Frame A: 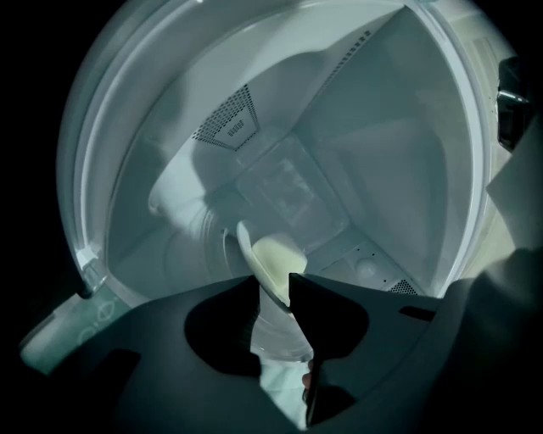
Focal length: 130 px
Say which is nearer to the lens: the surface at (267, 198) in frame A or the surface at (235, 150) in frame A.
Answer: the surface at (235, 150) in frame A
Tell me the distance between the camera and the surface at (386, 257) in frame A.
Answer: about 19.2 cm
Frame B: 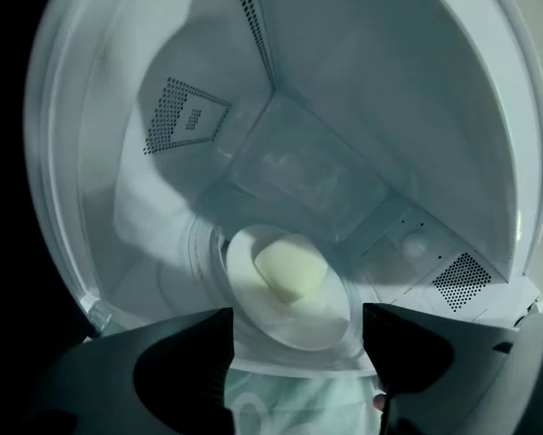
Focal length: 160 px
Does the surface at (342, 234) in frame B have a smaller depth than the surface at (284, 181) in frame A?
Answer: no
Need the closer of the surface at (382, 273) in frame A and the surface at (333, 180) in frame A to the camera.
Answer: the surface at (382, 273) in frame A
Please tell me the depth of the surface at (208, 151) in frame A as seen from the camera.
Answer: about 12.1 cm
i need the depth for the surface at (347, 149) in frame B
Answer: about 26.4 cm
